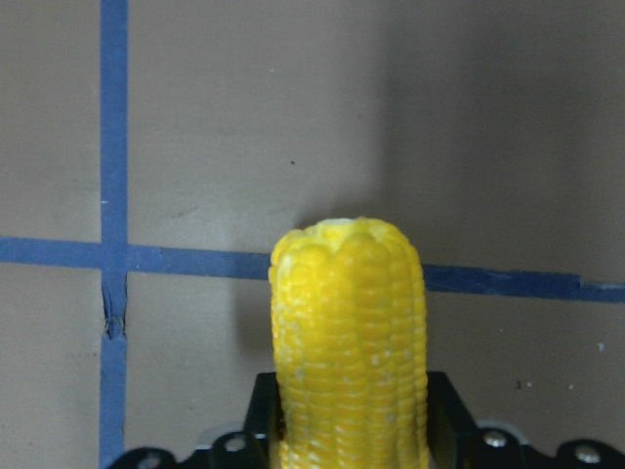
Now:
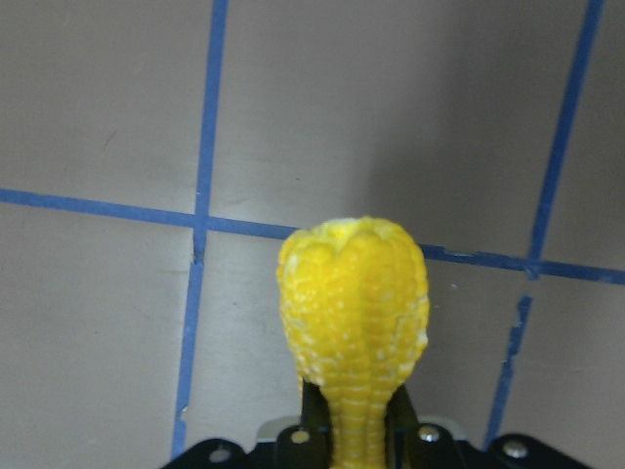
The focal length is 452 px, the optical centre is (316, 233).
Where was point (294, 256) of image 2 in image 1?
moved
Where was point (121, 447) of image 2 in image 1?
out of view
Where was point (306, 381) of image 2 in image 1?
moved
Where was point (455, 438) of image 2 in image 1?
on the gripper
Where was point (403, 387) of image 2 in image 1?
moved
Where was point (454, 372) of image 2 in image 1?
out of view
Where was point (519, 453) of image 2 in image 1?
on the gripper
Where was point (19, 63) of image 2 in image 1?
out of view
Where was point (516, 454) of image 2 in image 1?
on the gripper
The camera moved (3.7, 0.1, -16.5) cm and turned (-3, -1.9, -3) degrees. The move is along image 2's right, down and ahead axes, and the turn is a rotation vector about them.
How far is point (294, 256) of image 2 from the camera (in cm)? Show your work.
In image 1: it moved, so can't triangulate
Depth ≈ 15.5 cm
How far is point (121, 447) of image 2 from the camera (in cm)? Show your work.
In image 1: out of view, so can't triangulate
Depth ≈ 35.5 cm
